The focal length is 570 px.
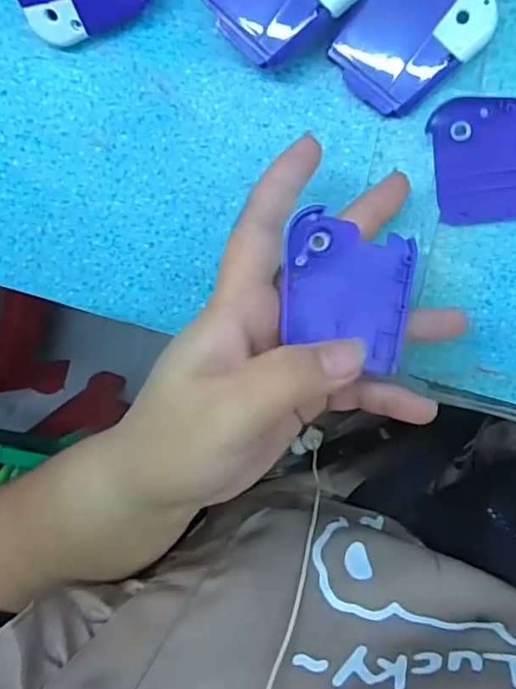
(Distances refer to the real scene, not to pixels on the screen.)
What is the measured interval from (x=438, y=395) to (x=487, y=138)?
0.386 ft

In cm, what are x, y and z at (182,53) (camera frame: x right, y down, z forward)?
(-3.5, -13.8, 26.1)

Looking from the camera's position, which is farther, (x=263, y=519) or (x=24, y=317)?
(x=24, y=317)

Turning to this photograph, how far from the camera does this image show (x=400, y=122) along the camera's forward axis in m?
0.243

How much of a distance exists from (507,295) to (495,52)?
0.107 m

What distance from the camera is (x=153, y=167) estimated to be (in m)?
0.275

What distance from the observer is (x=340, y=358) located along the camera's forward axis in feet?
0.627

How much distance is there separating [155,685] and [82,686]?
0.085ft

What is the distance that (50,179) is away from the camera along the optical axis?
0.290 meters

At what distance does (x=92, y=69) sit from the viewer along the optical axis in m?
0.274

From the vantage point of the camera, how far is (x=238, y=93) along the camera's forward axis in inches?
10.18

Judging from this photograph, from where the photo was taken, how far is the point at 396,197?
0.227 metres

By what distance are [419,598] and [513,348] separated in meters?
0.122

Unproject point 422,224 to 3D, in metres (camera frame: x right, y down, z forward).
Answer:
(0.076, -0.055, 0.249)

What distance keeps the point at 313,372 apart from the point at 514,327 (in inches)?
4.66

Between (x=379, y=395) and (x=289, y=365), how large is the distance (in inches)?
2.12

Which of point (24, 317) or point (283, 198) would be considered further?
point (24, 317)

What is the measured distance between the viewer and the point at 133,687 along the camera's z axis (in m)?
0.224

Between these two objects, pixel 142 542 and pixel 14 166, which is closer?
pixel 142 542

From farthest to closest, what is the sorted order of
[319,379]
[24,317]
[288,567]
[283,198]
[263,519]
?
[24,317]
[263,519]
[288,567]
[283,198]
[319,379]

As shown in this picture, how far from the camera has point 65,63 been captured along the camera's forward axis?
27.7 centimetres

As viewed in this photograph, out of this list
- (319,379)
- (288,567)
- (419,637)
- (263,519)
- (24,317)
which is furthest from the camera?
(24,317)

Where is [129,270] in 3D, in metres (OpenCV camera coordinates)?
(-0.063, -0.038, 0.289)
